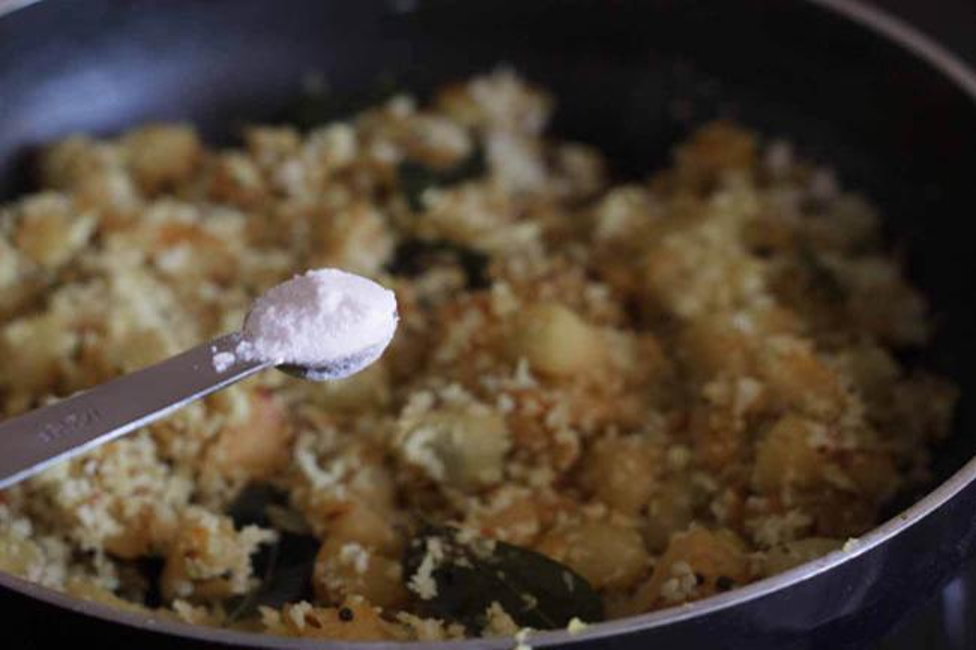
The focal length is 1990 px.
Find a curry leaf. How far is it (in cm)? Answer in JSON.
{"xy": [494, 581], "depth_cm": 35.2}
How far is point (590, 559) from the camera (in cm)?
35.9
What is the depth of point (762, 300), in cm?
41.3
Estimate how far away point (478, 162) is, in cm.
46.1
